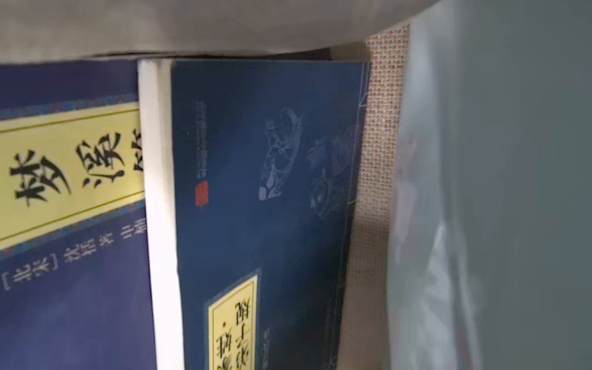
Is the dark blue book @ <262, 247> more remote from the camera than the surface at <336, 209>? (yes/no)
no

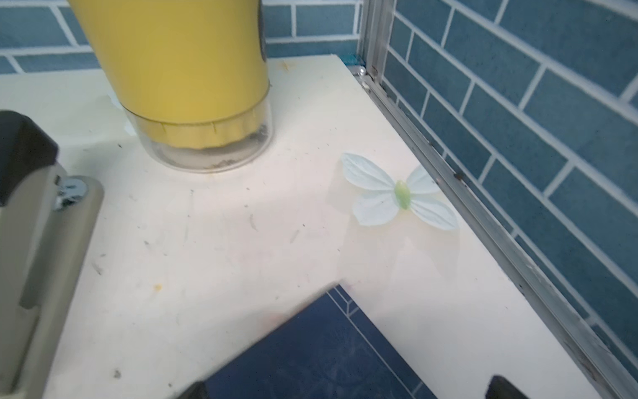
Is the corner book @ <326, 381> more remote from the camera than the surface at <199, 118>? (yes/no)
no

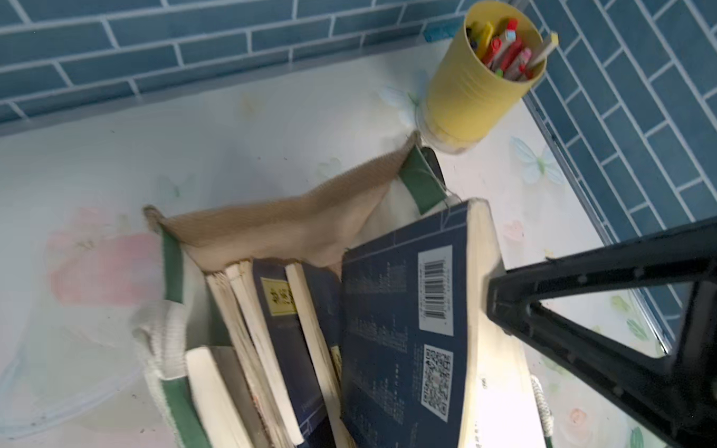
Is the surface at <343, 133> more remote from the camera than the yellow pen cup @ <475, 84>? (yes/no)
yes

